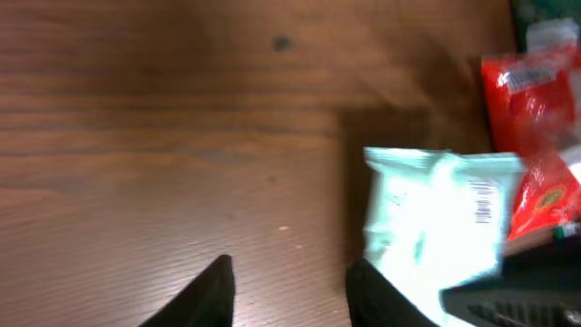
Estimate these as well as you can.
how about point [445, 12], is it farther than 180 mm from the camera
yes
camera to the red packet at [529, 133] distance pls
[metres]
roughly 0.257 m
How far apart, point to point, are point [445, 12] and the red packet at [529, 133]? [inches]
roughly 5.0 in
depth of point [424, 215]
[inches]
roughly 6.9 in
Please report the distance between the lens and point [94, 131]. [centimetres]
roughly 18.3 cm
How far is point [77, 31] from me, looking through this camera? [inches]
roughly 7.1 in
